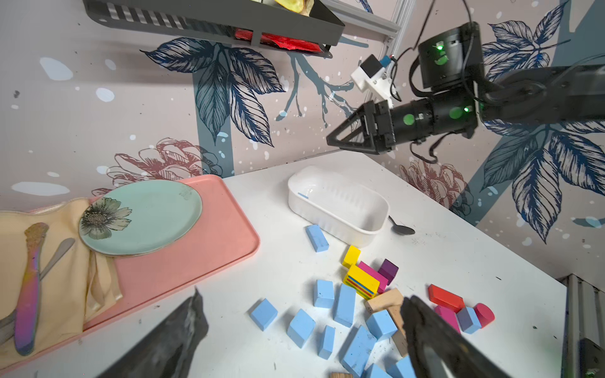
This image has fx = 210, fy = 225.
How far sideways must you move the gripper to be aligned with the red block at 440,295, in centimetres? Roughly 27.1cm right for the red block at 440,295.
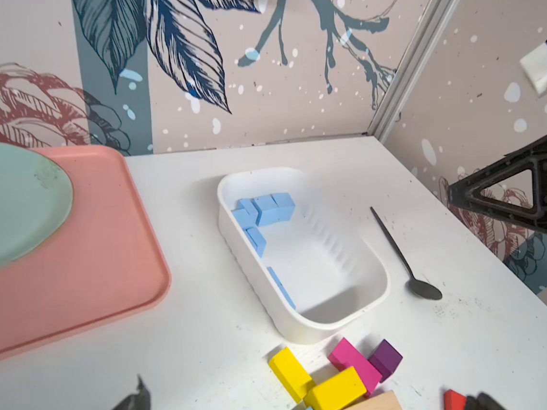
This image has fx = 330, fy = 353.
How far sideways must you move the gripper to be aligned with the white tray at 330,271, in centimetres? Roughly 3.9cm right for the white tray at 330,271.
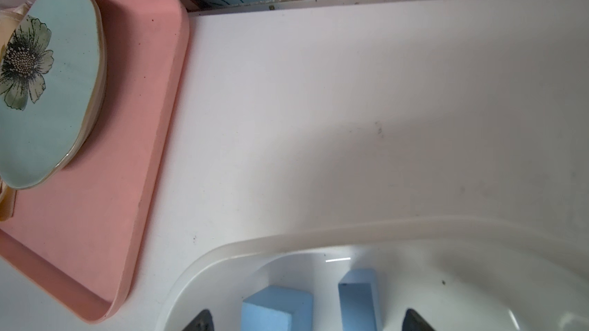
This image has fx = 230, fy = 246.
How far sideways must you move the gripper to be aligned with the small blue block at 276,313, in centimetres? Roughly 1.6cm left for the small blue block at 276,313.
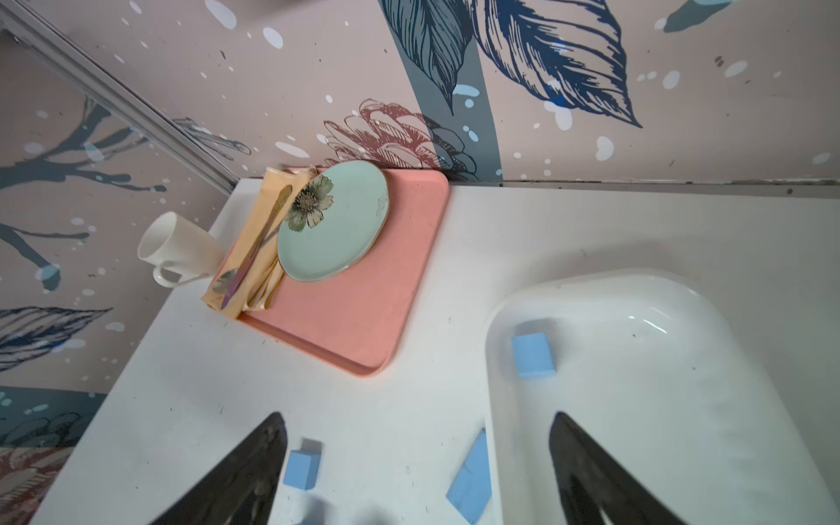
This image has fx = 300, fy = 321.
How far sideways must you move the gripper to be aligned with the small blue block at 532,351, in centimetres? Roughly 9.6cm right for the small blue block at 532,351.
